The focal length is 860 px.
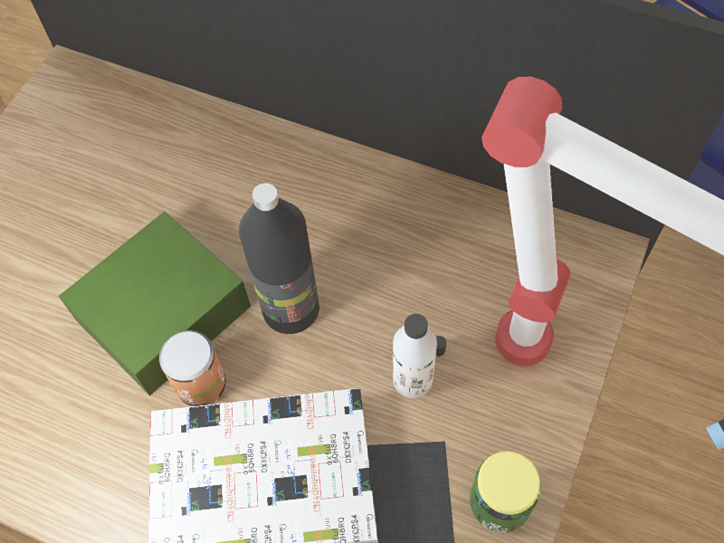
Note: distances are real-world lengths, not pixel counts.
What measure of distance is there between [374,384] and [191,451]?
0.28 metres

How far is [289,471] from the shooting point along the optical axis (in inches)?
44.84

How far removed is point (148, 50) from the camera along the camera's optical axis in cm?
149.1

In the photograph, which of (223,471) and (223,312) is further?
(223,312)

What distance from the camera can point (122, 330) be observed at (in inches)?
47.84

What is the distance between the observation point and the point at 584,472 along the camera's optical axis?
202.1 cm

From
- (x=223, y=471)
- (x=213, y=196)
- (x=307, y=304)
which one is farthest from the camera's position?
(x=213, y=196)

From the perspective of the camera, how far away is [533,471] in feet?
3.54

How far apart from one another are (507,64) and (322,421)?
0.55m

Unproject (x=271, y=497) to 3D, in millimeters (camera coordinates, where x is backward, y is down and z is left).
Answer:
(-1123, 295, 119)

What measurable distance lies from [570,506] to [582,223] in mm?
877

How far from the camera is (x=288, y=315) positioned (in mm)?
1241

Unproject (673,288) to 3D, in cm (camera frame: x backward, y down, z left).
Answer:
(-225.0, 4.4, -81.7)

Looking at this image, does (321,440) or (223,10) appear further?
(223,10)

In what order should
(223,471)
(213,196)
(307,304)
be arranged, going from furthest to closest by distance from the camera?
(213,196)
(307,304)
(223,471)

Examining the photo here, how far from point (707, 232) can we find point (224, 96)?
926 millimetres

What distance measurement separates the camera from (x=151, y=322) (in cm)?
122.0

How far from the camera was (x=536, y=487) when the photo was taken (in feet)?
3.51

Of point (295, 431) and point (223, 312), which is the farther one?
point (223, 312)

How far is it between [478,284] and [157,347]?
491 mm

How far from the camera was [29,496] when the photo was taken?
3.897 feet

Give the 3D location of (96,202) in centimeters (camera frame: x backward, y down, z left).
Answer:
(-142.5, -11.5, 44.0)

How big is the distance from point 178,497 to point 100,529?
0.428ft
